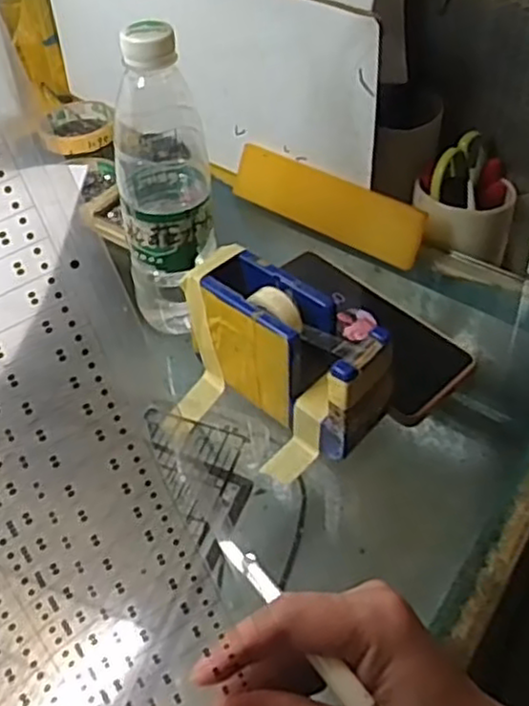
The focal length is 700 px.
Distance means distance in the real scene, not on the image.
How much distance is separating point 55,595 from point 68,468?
0.150ft

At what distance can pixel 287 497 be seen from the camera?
63.5 centimetres

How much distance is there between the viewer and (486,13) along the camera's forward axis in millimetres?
549

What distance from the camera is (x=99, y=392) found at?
0.25 meters

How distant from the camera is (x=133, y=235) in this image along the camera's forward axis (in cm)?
46.7

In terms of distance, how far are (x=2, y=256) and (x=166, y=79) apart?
238 millimetres

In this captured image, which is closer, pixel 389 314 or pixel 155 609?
pixel 155 609

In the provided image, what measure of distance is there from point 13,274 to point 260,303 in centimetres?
22.6

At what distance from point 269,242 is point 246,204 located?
4.4 centimetres

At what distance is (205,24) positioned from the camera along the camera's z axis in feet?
1.91

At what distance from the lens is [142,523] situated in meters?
0.28

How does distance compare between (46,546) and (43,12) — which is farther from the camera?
(43,12)

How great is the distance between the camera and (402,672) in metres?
0.31

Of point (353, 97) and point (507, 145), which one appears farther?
point (507, 145)

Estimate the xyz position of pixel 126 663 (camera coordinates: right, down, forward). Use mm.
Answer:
(-52, 110, 291)

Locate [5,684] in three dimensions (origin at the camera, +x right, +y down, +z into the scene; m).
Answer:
(-0.088, 0.107, 0.265)

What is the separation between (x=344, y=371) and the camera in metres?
0.40

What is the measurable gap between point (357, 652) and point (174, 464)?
0.590 feet

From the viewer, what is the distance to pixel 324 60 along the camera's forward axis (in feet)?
1.71

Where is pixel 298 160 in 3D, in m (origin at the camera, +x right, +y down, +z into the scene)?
(0.031, -0.178, 0.621)

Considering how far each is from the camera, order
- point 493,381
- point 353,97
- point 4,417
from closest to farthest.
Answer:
1. point 4,417
2. point 353,97
3. point 493,381

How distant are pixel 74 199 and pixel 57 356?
417 millimetres

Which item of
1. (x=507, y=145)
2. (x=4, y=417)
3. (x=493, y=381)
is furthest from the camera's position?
(x=493, y=381)
